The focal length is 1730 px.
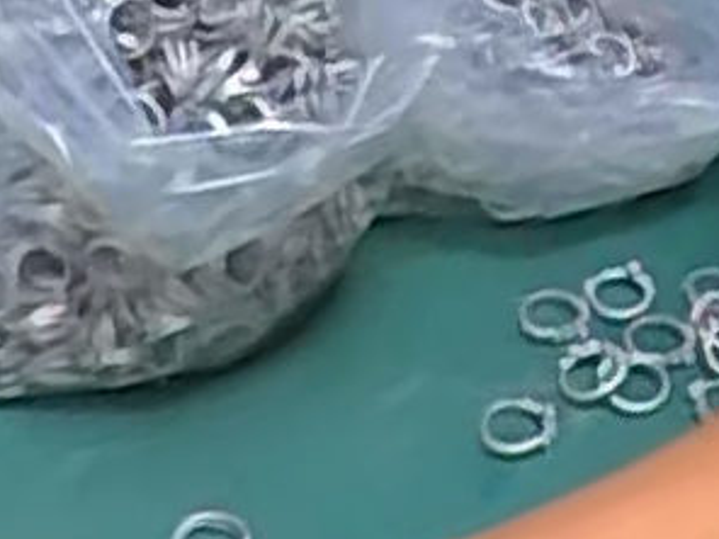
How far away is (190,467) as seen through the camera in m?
0.47

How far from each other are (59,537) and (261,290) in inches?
3.29

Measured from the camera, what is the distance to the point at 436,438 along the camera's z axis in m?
0.48

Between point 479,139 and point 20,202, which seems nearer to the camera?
point 20,202

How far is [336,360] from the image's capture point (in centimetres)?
50.1

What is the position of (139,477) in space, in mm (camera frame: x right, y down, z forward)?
(-58, 56, 475)

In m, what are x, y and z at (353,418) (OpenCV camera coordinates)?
(-0.002, 0.042, 0.486)

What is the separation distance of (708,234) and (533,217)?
0.195ft

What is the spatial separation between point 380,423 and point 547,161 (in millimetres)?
109

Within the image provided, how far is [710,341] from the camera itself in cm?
50.1

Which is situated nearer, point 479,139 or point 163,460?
point 163,460

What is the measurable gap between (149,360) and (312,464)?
0.05 metres

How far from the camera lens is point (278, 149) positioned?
0.44 meters

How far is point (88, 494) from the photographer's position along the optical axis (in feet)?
1.55

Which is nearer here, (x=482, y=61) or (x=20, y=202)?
(x=20, y=202)

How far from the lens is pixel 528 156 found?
54.1cm

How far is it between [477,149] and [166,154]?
0.457 ft

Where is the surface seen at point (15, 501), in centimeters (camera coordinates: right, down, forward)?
(-9.0, 6.1, 47.1)

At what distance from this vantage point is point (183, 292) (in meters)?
0.47

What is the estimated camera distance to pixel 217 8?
474mm

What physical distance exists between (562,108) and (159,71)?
135 mm
